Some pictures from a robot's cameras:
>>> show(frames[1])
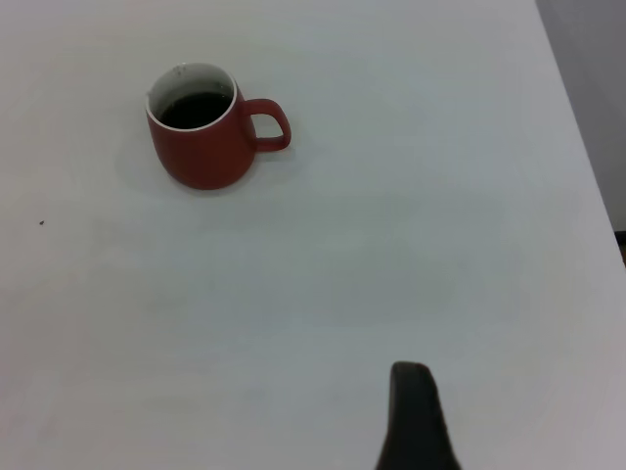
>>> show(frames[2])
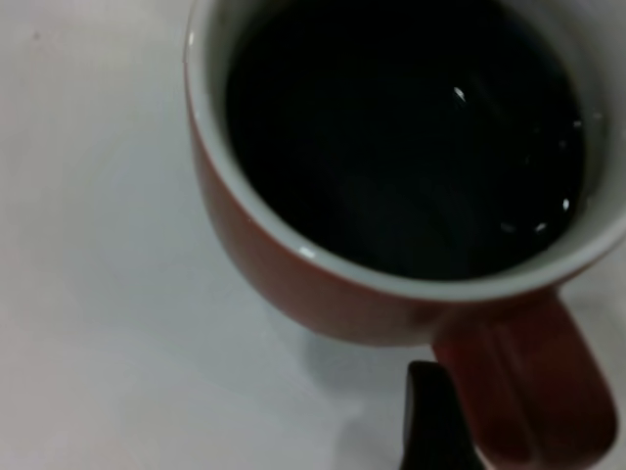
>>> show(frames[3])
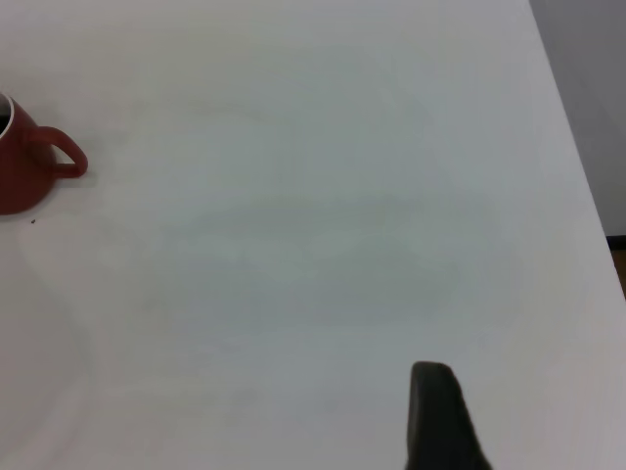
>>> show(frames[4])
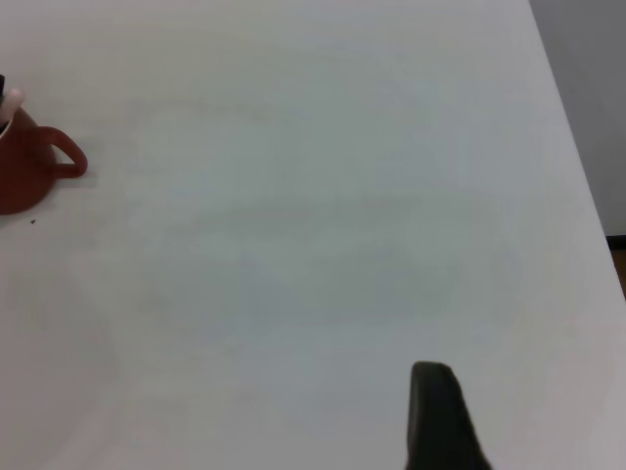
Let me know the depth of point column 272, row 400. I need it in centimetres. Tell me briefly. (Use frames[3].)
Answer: 48 cm or so.
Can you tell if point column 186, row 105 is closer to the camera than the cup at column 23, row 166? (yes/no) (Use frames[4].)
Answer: No.
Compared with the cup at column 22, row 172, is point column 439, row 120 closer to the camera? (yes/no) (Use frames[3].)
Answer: No.
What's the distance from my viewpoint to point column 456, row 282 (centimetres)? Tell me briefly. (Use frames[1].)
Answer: Point column 456, row 282 sits about 53 cm away.
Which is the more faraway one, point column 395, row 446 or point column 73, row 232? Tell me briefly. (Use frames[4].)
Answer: Looks like point column 73, row 232.
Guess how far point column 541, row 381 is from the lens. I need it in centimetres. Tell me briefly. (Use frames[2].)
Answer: Roughly 13 cm.
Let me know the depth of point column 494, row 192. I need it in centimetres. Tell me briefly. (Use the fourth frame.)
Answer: It's about 58 cm away.
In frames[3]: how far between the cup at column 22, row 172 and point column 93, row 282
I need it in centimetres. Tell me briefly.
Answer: Estimated: 12 cm.
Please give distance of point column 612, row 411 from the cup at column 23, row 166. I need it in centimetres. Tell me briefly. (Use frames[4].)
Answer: About 54 cm, straight-line.
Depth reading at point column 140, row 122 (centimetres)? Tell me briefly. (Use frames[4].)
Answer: I'd say 61 cm.
